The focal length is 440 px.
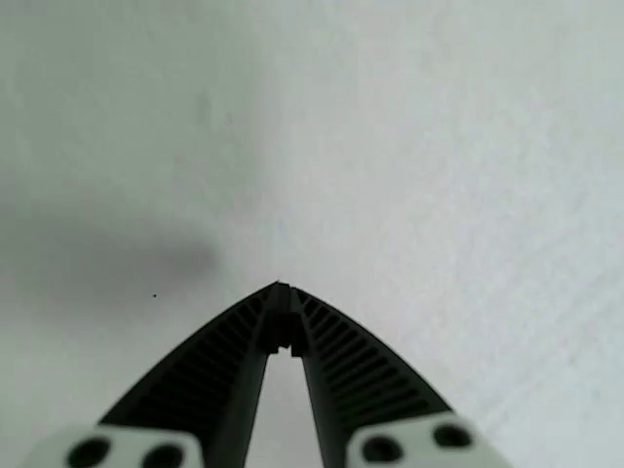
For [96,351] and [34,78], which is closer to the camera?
[34,78]

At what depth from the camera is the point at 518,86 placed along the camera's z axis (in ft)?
0.407

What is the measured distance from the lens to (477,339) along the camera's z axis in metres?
0.163

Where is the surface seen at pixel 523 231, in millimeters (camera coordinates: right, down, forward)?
(69, -1, 144)

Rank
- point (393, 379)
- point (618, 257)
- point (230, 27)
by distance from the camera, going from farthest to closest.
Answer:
point (618, 257), point (230, 27), point (393, 379)

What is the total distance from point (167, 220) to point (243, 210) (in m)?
0.024

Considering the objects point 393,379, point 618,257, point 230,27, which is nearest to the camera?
point 393,379

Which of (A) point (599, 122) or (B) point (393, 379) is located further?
(A) point (599, 122)

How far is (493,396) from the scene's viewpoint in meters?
0.175

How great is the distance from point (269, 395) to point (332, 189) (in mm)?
88

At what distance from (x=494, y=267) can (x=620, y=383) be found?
81 mm

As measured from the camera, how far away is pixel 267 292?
126 mm

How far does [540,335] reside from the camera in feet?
0.534

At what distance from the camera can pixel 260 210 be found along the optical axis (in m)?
0.139

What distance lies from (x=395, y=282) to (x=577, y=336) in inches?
2.90

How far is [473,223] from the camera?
0.142 meters

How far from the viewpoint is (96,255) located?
0.474 feet

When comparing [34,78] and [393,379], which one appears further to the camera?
[34,78]

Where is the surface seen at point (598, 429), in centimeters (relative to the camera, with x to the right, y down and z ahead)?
(12.1, 8.3, 18.6)

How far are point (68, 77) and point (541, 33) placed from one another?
12.8 cm

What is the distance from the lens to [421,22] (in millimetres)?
117

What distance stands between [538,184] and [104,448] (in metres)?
0.133

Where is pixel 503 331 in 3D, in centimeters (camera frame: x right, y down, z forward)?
(7.0, 3.6, 16.1)
